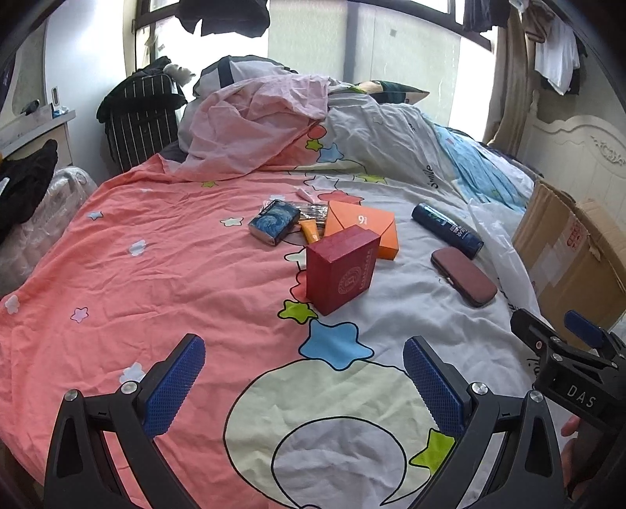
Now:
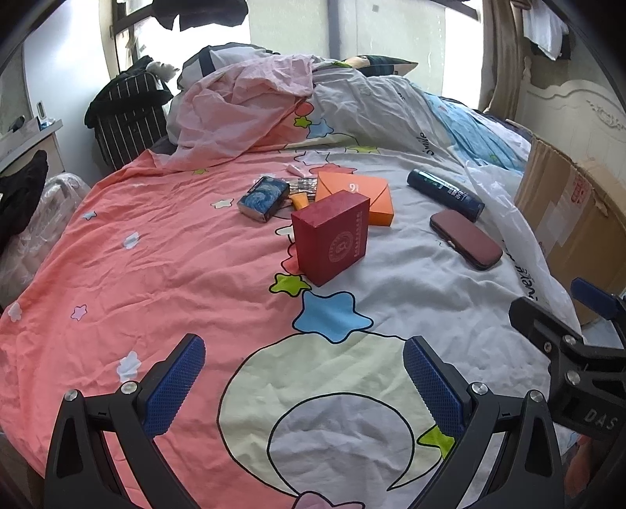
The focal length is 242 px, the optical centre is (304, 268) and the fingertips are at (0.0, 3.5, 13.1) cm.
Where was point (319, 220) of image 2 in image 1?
[334, 255]
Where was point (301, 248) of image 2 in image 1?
[311, 279]
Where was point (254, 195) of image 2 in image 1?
[266, 218]
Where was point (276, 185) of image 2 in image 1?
[287, 210]
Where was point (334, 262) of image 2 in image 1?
[341, 294]
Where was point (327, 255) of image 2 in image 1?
[336, 288]
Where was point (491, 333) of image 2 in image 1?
[482, 366]
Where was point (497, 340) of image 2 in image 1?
[487, 374]
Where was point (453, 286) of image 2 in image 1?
[449, 322]
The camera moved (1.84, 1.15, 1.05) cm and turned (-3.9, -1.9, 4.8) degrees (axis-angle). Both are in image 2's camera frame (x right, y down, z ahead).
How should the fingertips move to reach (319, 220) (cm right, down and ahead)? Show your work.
Same point in image 1: (334, 255)
Lens distortion: small
With the camera's turn undone = (334, 255) rotated by (3.9, 1.9, -4.8) degrees = (340, 235)
Parallax in x = 340 - 319 = 21 px
Pixels from centre = 340 - 304 = 36 px
Depth = (focal length * move right - pixels from centre * move ahead) / parallax = (242 * 1.84 - 36 * 1.05) / 21 = (445.28 - 37.8) / 21 = 407.48 / 21 = 19.4 cm
Right of the camera = (x - centre x) * depth / focal length = (319 - 304) * 19.4 / 242 = 1.2 cm
Down from the camera = (y - centre y) * depth / focal length = (220 - 268) * 19.4 / 242 = -3.8 cm
From the fingertips = (right, down, depth) - fingertips = (1.2, -3.8, 19.4) - (0.0, 3.5, 13.1) = (1.2, -7.3, 6.3) cm
Is that point where the fingertips would close? no
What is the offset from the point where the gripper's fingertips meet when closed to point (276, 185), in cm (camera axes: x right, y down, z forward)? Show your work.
Same point in image 1: (287, 210)
Lens distortion: too large to triangulate
Depth ~ 31.1 cm
Right of the camera ~ -3.8 cm
Down from the camera ~ -11.2 cm
From the fingertips = (right, down, depth) - fingertips = (-3.8, -11.2, 31.1) - (0.0, 3.5, 13.1) = (-3.8, -14.7, 18.0) cm
Is that point where the fingertips would close? no
